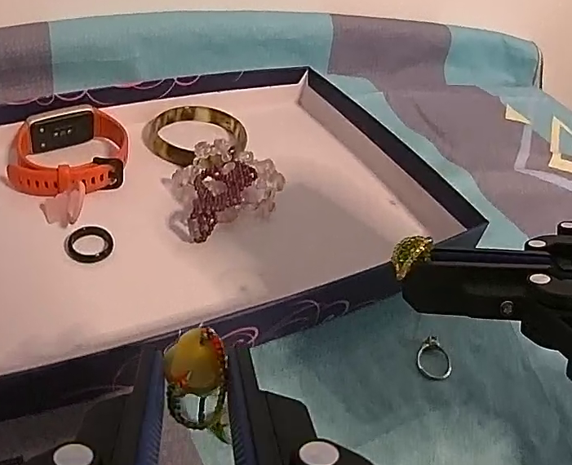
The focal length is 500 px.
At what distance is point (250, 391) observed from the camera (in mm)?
99

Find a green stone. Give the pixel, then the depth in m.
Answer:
(412,255), 0.170 m

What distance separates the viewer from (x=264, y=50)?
0.42 metres

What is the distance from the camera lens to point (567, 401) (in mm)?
220

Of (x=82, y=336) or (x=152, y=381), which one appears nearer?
(x=152, y=381)

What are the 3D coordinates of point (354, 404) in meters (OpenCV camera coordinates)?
(0.030, 0.070, 0.199)

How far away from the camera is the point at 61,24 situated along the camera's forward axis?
0.33 metres

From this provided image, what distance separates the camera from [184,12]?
378 millimetres

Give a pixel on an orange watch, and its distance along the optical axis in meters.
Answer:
[65, 151], 0.278 meters

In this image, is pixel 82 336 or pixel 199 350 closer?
pixel 199 350

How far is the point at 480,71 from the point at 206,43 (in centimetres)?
36.1

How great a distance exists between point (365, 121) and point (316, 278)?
0.13m

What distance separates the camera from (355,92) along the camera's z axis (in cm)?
39.8

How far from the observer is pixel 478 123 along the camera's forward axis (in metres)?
0.42

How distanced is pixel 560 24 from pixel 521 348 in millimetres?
624

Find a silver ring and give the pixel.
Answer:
(434, 359)

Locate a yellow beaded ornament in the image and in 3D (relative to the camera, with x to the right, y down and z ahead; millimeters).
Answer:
(193,363), at (-22, 32, 118)

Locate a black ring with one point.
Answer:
(89, 244)

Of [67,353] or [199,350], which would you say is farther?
[67,353]

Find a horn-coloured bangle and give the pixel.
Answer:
[195, 131]

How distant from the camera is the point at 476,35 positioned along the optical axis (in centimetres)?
54.8

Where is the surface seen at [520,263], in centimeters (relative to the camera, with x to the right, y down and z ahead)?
(7.9, 1.0, 15.6)

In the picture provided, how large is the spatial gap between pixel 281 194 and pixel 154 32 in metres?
0.18
